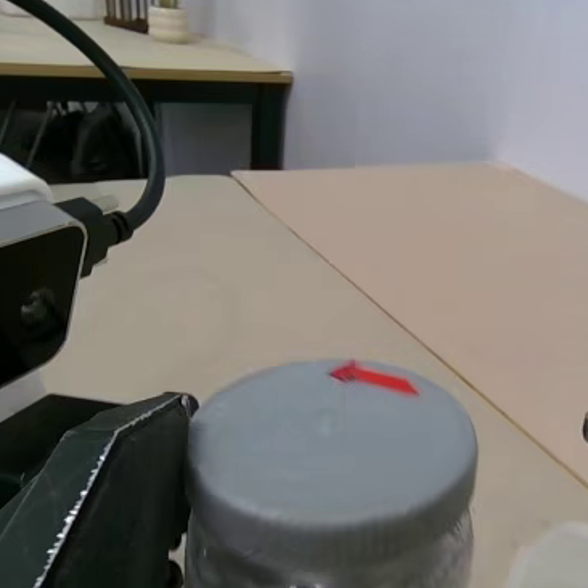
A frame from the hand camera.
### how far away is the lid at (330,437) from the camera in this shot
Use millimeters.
Approx. 93 mm.

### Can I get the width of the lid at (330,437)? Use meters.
Approx. 0.043 m.

